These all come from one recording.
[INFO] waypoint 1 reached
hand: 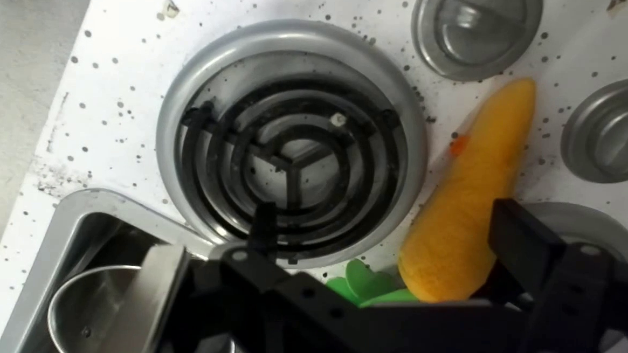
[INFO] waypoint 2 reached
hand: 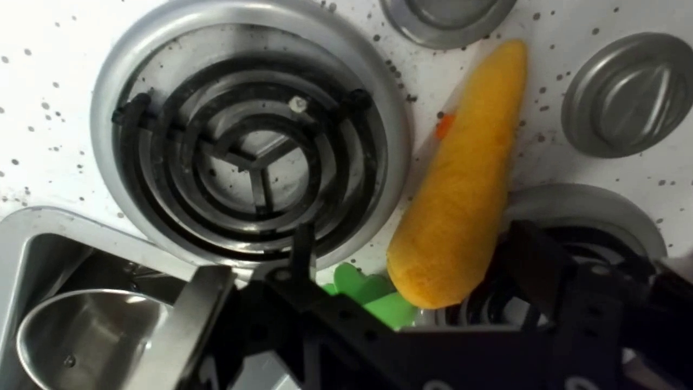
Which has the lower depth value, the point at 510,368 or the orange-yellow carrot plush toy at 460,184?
The point at 510,368.
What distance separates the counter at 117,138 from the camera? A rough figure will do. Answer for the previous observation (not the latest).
208 mm, roughly.
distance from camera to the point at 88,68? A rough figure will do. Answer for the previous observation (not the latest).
The camera is 192 mm from the point at 88,68.
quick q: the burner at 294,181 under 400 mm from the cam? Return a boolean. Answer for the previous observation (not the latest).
True
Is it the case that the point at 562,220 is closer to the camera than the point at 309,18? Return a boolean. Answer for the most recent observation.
False
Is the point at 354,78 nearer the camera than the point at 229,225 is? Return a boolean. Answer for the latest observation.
True
